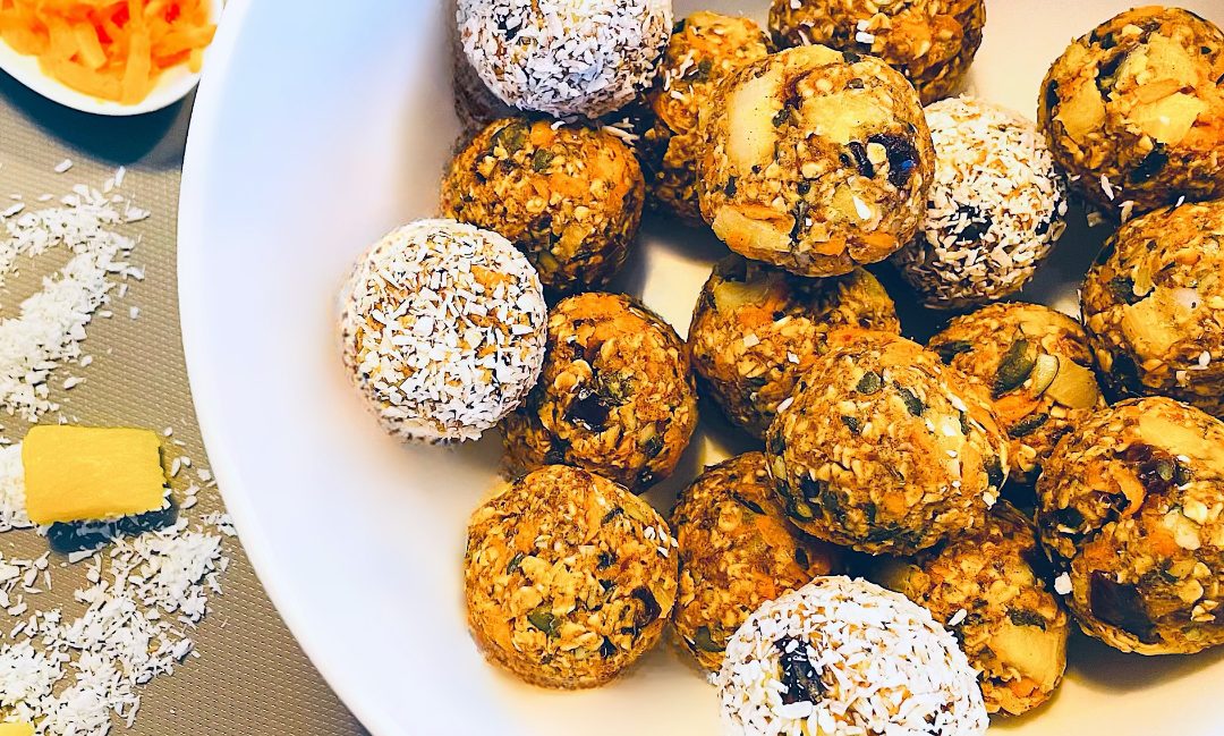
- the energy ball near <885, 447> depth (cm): 25.6
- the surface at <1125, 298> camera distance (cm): 27.4
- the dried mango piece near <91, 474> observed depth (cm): 33.7
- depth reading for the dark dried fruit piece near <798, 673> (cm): 24.9
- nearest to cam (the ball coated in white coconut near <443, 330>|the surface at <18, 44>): ball coated in white coconut near <443, 330>
